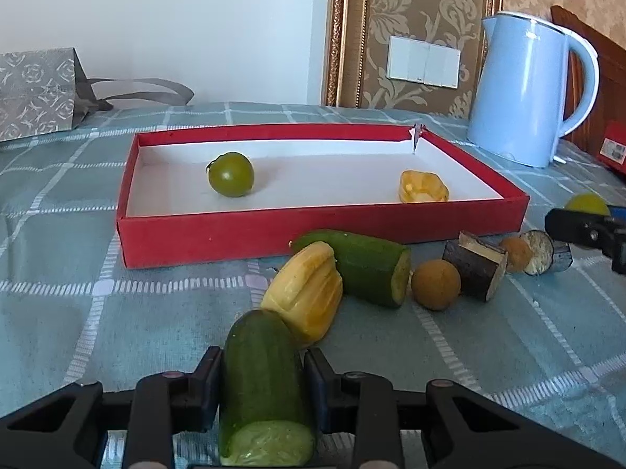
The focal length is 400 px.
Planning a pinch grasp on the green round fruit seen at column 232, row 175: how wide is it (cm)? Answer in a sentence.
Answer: The breadth of the green round fruit seen at column 232, row 175 is about 3.6 cm.
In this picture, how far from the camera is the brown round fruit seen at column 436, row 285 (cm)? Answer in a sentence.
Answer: From where the picture was taken, the brown round fruit seen at column 436, row 285 is about 20.1 cm away.
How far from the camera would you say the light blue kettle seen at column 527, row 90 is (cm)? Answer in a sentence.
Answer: Along the camera's viewing axis, the light blue kettle seen at column 527, row 90 is 44.8 cm out.
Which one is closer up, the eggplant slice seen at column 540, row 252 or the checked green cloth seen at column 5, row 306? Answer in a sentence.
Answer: Measured from the camera, the closer of the eggplant slice seen at column 540, row 252 and the checked green cloth seen at column 5, row 306 is the checked green cloth.
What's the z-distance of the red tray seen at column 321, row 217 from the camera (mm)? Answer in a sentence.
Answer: From the lens, the red tray seen at column 321, row 217 is about 231 mm away.
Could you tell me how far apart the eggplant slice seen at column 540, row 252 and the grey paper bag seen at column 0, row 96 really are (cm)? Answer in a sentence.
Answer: The Euclidean distance from the eggplant slice seen at column 540, row 252 to the grey paper bag seen at column 0, row 96 measures 63.4 cm.
